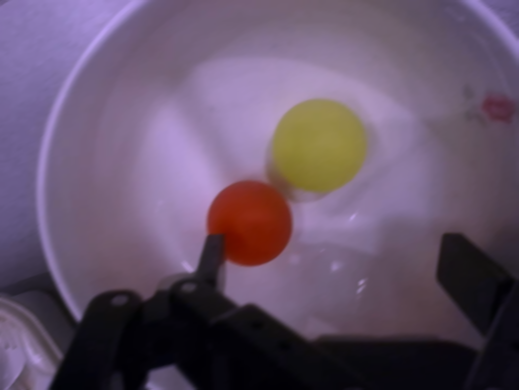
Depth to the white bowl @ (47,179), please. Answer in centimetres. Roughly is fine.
15 cm.
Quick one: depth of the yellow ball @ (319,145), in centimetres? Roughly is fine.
17 cm.
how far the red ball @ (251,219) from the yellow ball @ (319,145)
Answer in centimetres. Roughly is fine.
4 cm.
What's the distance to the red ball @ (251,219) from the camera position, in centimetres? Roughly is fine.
16 cm.
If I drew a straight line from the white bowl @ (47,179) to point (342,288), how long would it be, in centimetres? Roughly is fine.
15 cm.
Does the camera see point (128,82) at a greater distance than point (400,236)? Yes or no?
No.
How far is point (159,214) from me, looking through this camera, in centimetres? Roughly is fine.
20 cm.
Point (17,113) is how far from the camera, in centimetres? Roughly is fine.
21 cm.
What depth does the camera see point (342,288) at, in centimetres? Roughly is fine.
21 cm.
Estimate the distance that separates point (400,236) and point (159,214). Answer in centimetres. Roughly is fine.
12 cm.
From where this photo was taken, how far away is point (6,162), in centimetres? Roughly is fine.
22 cm.
